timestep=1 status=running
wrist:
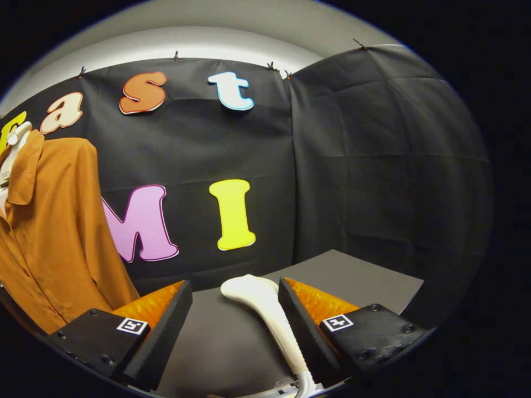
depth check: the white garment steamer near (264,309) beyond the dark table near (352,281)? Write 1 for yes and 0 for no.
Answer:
0
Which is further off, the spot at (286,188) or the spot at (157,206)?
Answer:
The spot at (286,188) is the farther one.
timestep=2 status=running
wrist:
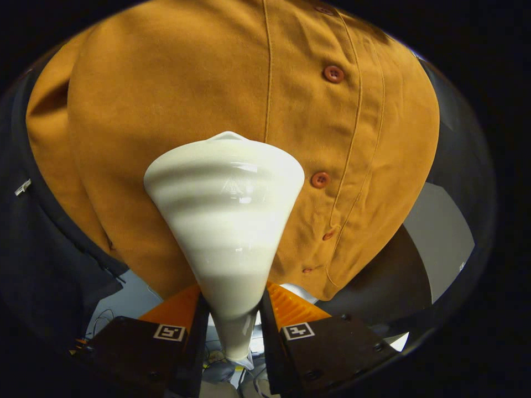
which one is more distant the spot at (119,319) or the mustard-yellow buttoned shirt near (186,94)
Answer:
The mustard-yellow buttoned shirt near (186,94) is farther.
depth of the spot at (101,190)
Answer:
The camera is 0.087 m from the spot at (101,190).
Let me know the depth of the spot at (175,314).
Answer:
Close to 0.075 m.
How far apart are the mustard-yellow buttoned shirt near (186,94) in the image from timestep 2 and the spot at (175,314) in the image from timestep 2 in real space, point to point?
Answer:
0.145 m or so.
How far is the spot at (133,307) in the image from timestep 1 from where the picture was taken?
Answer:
Approximately 0.070 m.
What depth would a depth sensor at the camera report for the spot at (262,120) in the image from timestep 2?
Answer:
About 0.098 m from the camera.
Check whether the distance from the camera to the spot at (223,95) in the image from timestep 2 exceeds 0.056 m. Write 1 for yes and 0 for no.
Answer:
1
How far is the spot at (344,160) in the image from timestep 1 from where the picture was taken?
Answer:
Approximately 0.764 m.
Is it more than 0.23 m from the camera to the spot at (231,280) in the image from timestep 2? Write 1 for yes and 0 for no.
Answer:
0
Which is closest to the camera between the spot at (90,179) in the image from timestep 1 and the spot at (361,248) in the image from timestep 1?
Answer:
The spot at (90,179) in the image from timestep 1 is nearer the lens.
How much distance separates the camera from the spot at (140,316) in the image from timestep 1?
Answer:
I'd estimate 0.063 m.
